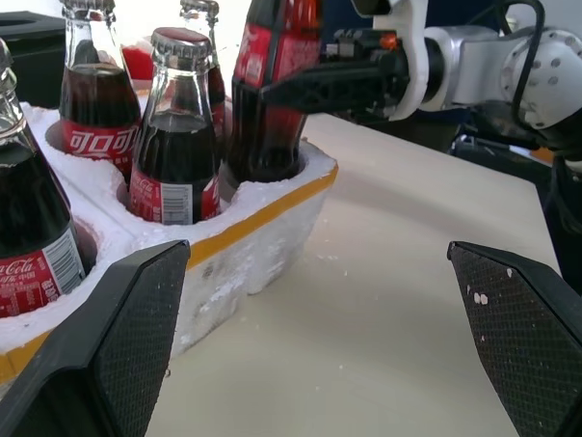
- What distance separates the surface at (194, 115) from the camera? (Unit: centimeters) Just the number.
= 19.6
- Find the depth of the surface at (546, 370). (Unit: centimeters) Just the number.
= 6.5
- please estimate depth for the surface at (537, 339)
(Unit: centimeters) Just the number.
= 6.8
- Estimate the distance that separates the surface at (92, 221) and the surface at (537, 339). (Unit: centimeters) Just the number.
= 19.2
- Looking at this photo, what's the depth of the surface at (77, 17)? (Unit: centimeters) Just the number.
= 21.0
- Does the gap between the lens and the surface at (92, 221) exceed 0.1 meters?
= yes
